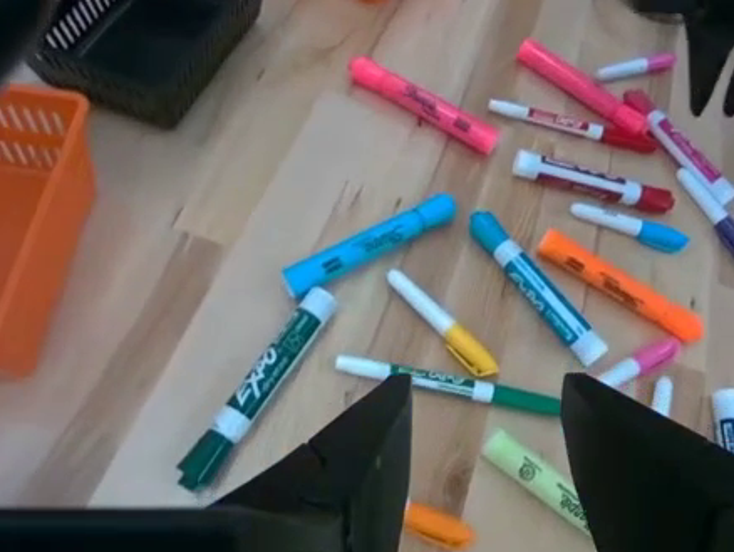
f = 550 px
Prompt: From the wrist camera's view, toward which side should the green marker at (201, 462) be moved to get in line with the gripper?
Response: right

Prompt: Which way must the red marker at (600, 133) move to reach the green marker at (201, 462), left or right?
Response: left

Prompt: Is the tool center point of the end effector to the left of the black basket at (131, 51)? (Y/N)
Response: N

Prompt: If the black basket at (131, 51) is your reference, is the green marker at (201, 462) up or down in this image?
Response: down

